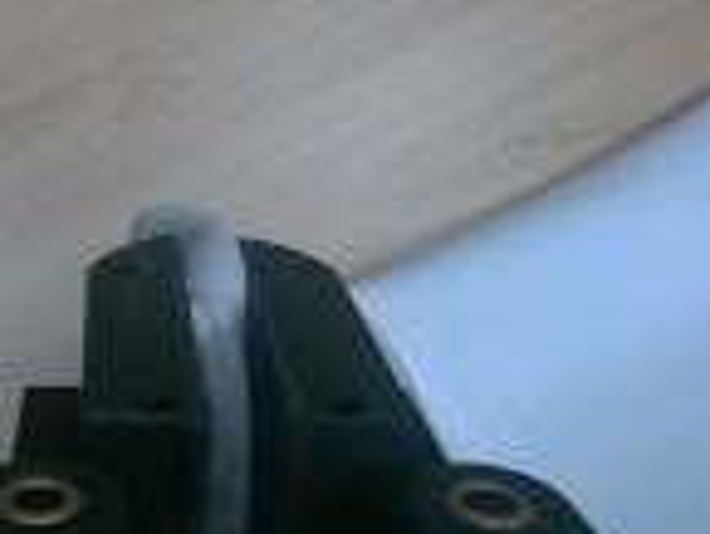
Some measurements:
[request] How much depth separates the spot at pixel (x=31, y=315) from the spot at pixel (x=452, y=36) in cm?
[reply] Roughly 6.7 centimetres.
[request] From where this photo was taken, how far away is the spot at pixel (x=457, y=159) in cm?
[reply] It's roughly 29.5 centimetres from the lens.
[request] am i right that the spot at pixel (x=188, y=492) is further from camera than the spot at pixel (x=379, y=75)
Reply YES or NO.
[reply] NO.
